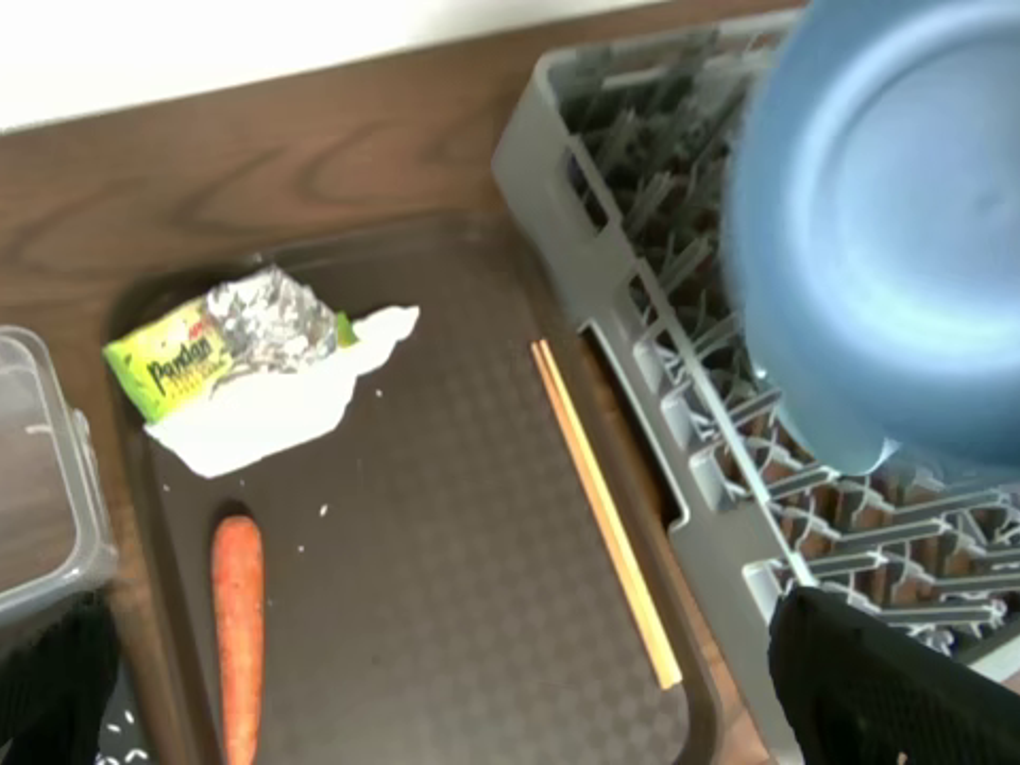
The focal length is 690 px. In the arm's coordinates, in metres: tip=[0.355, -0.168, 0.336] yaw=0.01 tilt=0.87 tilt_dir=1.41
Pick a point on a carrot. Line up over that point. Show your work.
Carrot: at (239, 559)
Going straight down, the gripper lands at: (324, 661)
Gap right in the picture ≈ -0.052 m
Gap up in the picture ≈ 0.053 m
Picture right, in the arm's axes = (cos(yaw), sin(yaw)) = (cos(0.01), sin(0.01)) = (1.000, 0.010)
Picture up, in the arm's axes = (-sin(yaw), cos(yaw)) = (-0.010, 1.000)
Move = gap right · picture right + gap up · picture up = -0.052 · (1.000, 0.010) + 0.053 · (-0.010, 1.000) = (-0.053, 0.052) m
Target = tip + move = (0.355, -0.168) + (-0.053, 0.052) = (0.302, -0.116) m
Length of the move = √((-0.053)² + 0.052²) = 0.074 m
Lined up to begin with (within 0.02 m)? 0.074 ≥ 0.02, so no
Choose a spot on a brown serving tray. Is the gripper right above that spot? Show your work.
Brown serving tray: at (455, 655)
Going straight down, the gripper lands at: (324, 661)
Gap right in the picture ≈ 0.077 m
Gap up in the picture ≈ 0.004 m
Picture right, in the arm's axes = (cos(yaw), sin(yaw)) = (cos(0.01), sin(0.01)) = (1.000, 0.010)
Picture up, in the arm's axes = (-sin(yaw), cos(yaw)) = (-0.010, 1.000)
Move = gap right · picture right + gap up · picture up = 0.077 · (1.000, 0.010) + 0.004 · (-0.010, 1.000) = (0.077, 0.005) m
Target = tip + move = (0.355, -0.168) + (0.077, 0.005) = (0.432, -0.163) m
Length of the move = √(0.077² + 0.005²) = 0.077 m
Lined up (within 0.02 m)? 0.077 ≥ 0.02, so no
